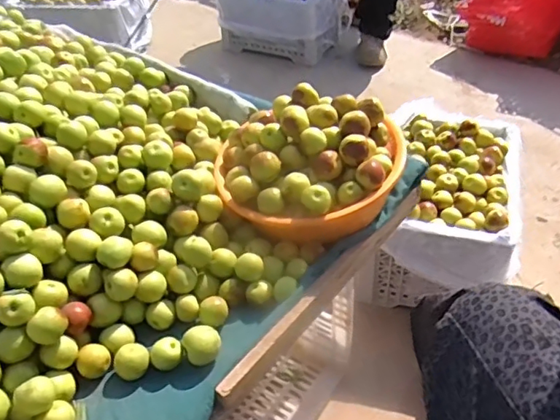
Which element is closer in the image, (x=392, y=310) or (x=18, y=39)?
(x=18, y=39)

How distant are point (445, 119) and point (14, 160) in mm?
951

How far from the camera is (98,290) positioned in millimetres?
638

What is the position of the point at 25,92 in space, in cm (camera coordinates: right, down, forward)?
(-34.8, -16.1, 76.4)

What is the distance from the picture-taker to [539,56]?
2184mm

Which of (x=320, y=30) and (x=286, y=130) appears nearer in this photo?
(x=286, y=130)

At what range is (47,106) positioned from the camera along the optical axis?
761mm

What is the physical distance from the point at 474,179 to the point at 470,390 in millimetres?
634

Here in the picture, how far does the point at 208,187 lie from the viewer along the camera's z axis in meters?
0.734

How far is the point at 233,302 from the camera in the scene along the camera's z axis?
0.675m

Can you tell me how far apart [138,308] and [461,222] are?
0.616m

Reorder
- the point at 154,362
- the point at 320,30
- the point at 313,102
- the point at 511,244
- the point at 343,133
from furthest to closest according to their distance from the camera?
the point at 320,30
the point at 511,244
the point at 313,102
the point at 343,133
the point at 154,362

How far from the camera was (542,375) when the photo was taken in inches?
18.56

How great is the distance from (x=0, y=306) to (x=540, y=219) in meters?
1.235

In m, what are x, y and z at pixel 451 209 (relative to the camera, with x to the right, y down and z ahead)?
(0.332, -0.001, 1.023)

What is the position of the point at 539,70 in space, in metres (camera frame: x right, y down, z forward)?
(1.088, -0.585, 2.190)

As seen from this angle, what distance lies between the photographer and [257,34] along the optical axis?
2.201 metres

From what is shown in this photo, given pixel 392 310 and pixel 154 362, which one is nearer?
pixel 154 362

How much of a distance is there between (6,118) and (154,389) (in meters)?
0.397

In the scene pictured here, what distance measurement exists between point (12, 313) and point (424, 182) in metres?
0.786

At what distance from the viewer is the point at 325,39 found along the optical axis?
7.278ft

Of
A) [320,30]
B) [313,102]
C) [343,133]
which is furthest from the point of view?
[320,30]

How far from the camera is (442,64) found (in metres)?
2.228
